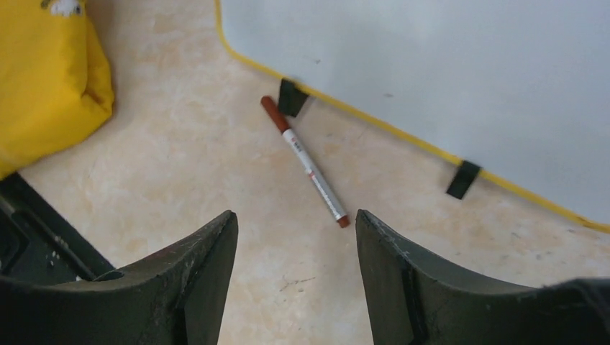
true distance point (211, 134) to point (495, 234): 267 millimetres
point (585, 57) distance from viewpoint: 155 millimetres
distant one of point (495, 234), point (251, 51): Point (251, 51)
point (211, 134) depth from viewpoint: 314 millimetres
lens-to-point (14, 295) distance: 38 millimetres
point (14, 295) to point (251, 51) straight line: 273 millimetres
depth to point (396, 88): 222 millimetres
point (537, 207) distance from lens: 233 millimetres
